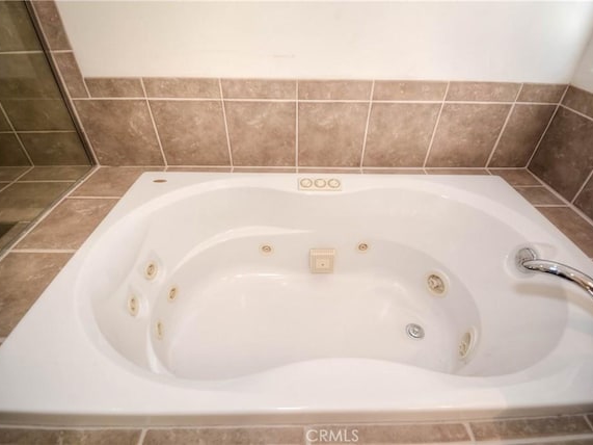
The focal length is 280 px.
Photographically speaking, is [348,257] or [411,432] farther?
[348,257]

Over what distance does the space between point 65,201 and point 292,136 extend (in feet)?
2.81

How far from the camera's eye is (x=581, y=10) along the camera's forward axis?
35.1 inches

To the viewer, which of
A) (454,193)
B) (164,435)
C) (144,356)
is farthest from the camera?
(454,193)

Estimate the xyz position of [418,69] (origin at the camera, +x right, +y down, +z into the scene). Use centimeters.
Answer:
(43, -53, 98)

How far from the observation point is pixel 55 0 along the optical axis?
2.93ft

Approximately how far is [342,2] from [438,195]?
2.43 feet

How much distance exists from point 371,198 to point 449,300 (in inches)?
19.5

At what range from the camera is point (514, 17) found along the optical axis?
2.92 feet

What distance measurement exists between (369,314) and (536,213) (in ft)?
2.28

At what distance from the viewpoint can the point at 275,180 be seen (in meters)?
1.12

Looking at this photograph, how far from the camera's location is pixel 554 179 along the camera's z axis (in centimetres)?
108

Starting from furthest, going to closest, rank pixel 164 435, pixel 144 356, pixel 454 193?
pixel 454 193, pixel 144 356, pixel 164 435

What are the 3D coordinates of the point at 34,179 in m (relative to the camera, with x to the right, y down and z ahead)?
(-1.02, -0.17, 1.12)

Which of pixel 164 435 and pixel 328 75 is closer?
pixel 164 435

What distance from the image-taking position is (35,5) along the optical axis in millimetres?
903

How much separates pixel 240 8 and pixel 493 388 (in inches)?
46.8

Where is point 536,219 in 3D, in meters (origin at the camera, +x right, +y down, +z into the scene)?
(0.81, -0.01, 0.94)

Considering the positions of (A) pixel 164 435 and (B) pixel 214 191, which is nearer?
(A) pixel 164 435

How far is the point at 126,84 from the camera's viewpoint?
3.37 ft

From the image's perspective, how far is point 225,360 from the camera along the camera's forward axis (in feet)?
3.29

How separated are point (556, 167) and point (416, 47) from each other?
28.0 inches

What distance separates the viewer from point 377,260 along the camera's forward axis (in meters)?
1.23
